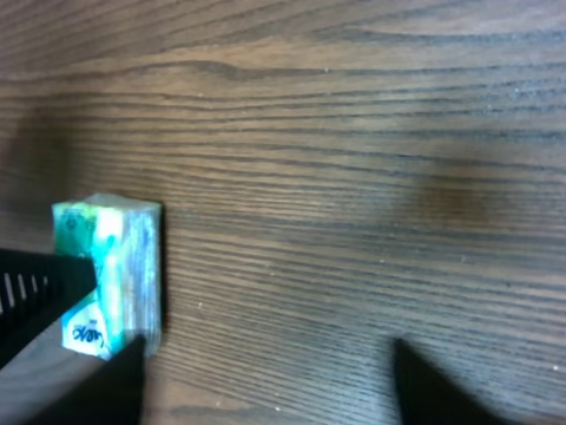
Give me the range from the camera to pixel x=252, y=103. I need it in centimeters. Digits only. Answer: 16.0
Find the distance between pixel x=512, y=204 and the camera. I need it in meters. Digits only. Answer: 0.128
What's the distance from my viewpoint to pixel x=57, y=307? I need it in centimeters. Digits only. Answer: 16.5
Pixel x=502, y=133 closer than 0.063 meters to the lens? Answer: no
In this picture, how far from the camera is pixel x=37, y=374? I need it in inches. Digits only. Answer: 9.6
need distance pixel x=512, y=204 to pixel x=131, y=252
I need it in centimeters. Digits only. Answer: 15.5
